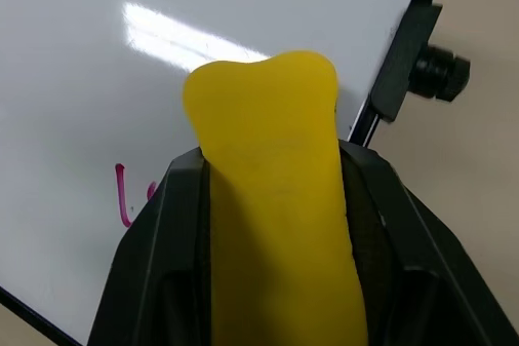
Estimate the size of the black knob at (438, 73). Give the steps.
Actual span ≈ 1.6 cm
Edges: (414, 66), (467, 83)
Span in pixels = √((467 − 414)² + (83 − 66)²) = 56 px
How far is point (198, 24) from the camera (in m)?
0.125
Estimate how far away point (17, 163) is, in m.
0.129
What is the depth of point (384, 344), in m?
0.068
